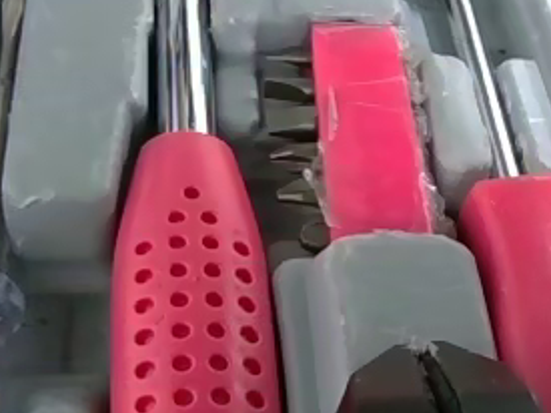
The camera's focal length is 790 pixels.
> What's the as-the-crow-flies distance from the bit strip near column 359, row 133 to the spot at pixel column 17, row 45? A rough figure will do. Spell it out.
fifty-eight millimetres
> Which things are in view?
Two tool handles with metal shafts, a bit holder with bits, a grey molded tray, black gripper tips
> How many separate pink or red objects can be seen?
Three
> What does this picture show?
It shows a close-up of a grey molded tool tray holding pink-handled tools and a pink holder of metal bits, with dark gripper tips at the bottom edge.
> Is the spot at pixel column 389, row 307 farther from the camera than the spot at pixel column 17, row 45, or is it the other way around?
the spot at pixel column 17, row 45
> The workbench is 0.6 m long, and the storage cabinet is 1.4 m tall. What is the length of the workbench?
The workbench is 0.6 m long.
